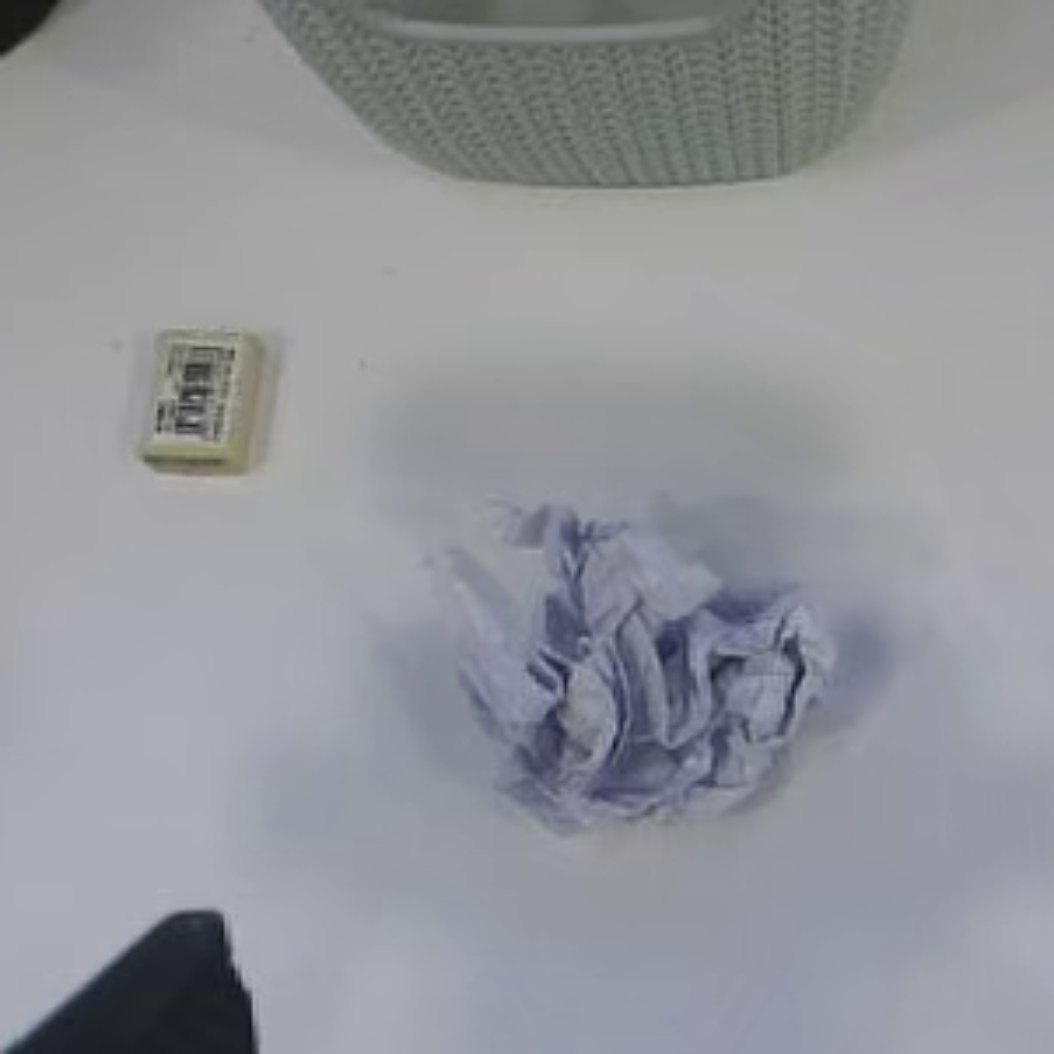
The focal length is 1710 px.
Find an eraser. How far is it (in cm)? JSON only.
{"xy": [197, 400], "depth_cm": 39.3}
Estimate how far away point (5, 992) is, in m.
0.366
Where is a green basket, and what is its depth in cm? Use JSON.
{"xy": [569, 36], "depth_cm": 33.5}
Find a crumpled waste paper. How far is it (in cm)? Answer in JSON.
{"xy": [635, 670], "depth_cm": 32.8}
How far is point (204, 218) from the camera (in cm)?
42.3
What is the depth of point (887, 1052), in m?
0.340
